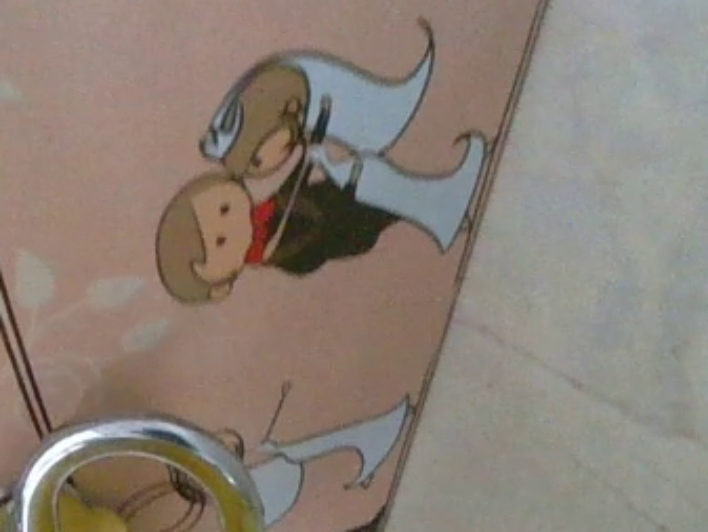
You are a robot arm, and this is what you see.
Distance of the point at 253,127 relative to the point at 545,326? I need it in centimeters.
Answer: About 4.2cm.
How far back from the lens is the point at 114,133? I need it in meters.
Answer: About 0.066m.
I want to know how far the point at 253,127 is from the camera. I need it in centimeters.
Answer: About 7.5cm.
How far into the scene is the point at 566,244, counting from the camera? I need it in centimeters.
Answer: About 9.3cm.
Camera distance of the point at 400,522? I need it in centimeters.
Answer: About 12.4cm.
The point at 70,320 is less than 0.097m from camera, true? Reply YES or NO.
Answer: YES.
